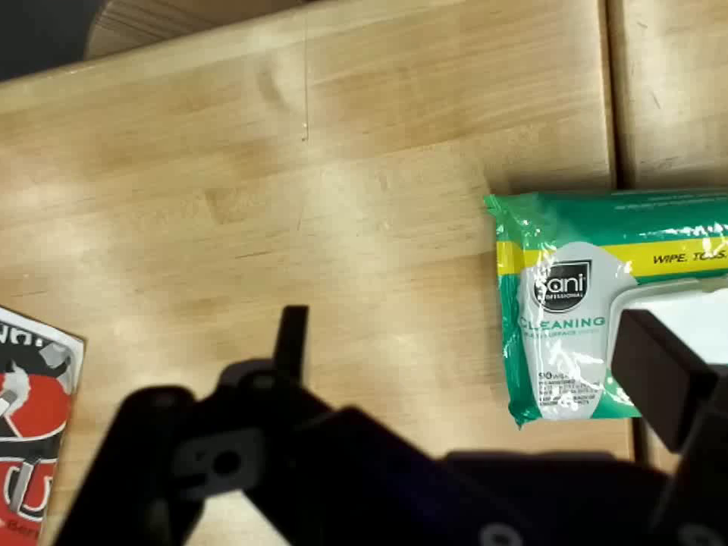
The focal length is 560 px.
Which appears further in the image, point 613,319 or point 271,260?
point 271,260

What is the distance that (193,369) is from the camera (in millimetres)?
447

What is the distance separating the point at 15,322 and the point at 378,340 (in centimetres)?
29.2

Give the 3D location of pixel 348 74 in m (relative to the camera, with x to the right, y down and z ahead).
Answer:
(-0.010, -0.126, 0.354)

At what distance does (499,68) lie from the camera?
342 mm

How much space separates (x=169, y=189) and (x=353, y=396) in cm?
20.8

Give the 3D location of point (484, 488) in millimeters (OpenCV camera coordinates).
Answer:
(17, 31, 79)

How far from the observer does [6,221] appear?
41.8 centimetres

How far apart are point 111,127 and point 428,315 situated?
0.259 m

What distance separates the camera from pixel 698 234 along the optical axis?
12.34 inches

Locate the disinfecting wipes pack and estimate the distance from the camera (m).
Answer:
(674, 304), 0.318 m

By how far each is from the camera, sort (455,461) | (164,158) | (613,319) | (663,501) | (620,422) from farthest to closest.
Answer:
1. (620,422)
2. (164,158)
3. (613,319)
4. (455,461)
5. (663,501)

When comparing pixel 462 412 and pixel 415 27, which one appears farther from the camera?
pixel 462 412

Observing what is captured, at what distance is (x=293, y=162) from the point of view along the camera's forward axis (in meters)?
0.379

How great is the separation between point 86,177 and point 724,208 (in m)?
0.411

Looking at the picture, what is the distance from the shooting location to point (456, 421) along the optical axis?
0.436 metres

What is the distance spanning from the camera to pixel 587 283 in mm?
333

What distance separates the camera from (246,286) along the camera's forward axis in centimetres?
41.6
